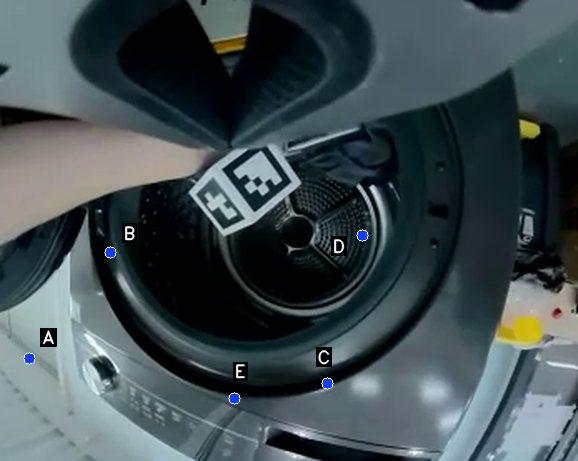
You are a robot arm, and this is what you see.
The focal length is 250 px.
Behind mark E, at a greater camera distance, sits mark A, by 148.5 cm.
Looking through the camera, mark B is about 31.0 cm away.
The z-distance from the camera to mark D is 70.5 cm.
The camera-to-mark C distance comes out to 21.9 cm.
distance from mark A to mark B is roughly 340.7 cm
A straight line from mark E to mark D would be 56.6 cm long.
